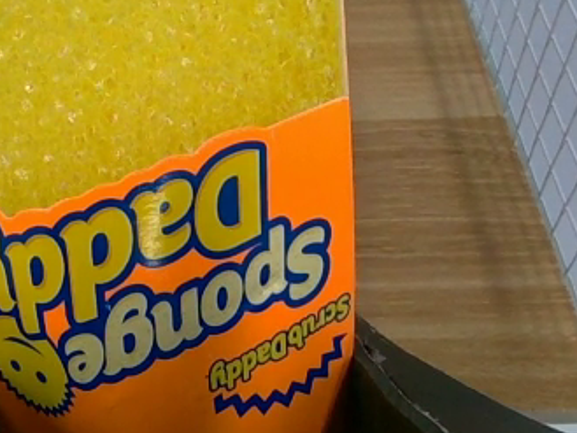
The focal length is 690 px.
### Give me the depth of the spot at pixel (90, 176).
~0.080 meters

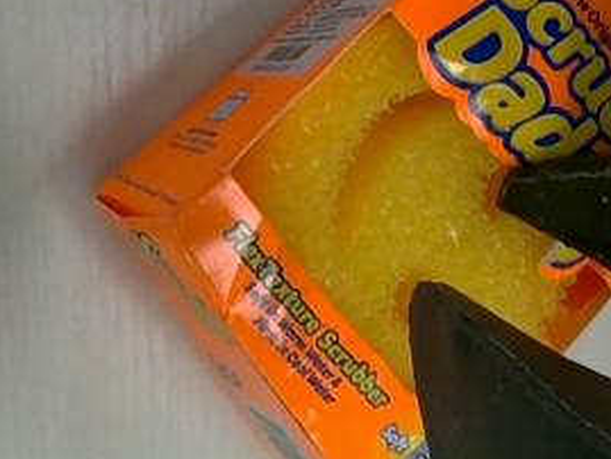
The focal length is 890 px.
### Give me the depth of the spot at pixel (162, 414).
~0.227 meters

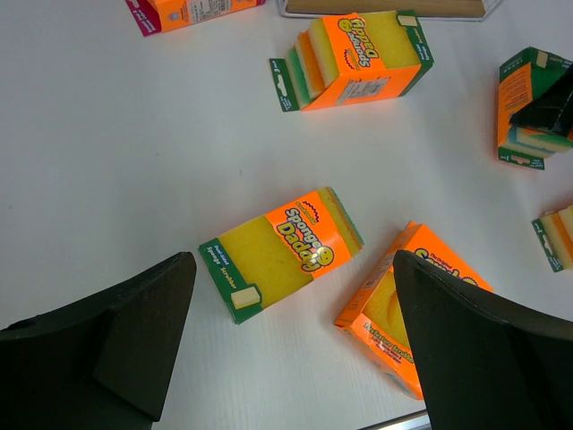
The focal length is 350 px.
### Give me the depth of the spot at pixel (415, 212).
~0.406 meters

